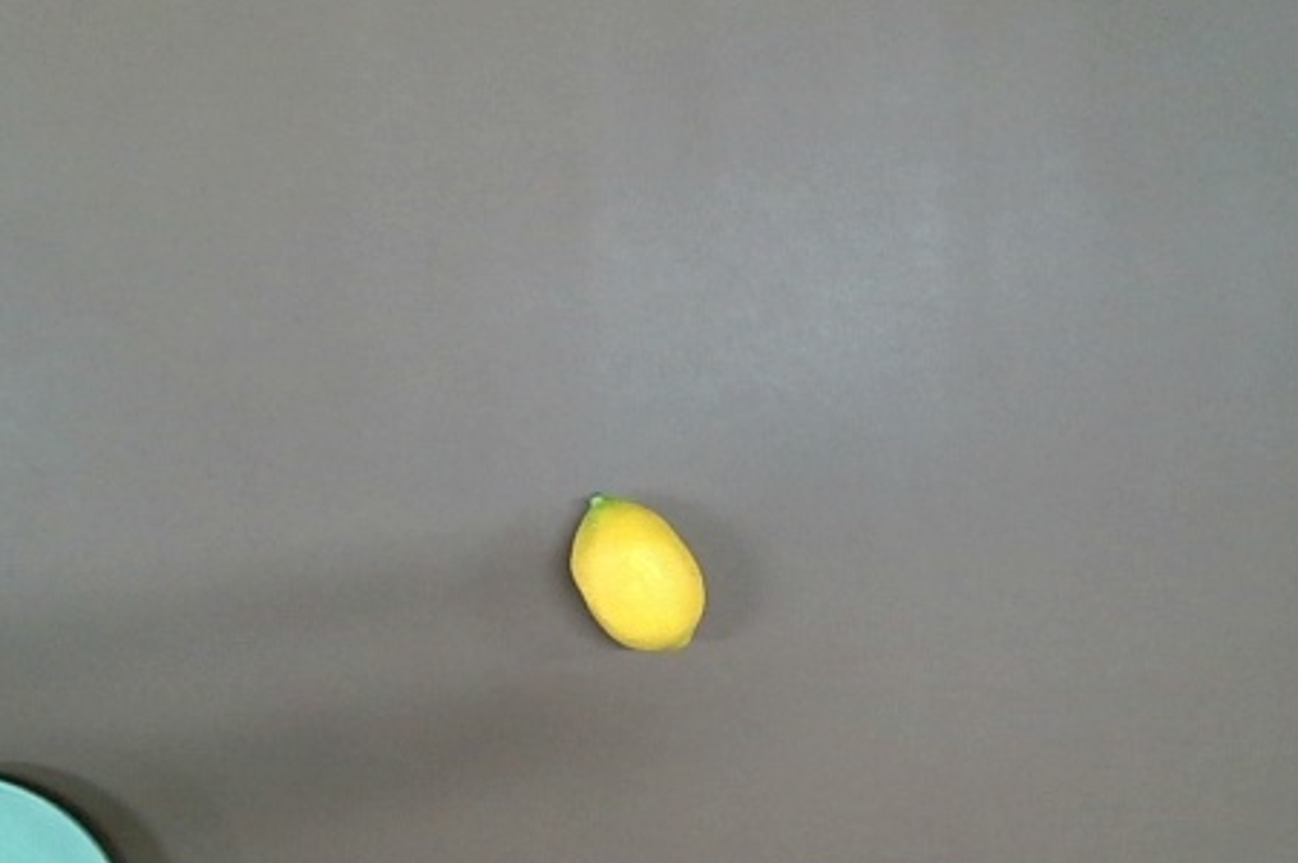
[request] how far away is the lemon at (637,576) from the camera in this shot
[reply] Close to 22.7 inches.
[request] Not the length, the width: how wide is the lemon at (637,576)?
[reply] The lemon at (637,576): about 3.4 inches.
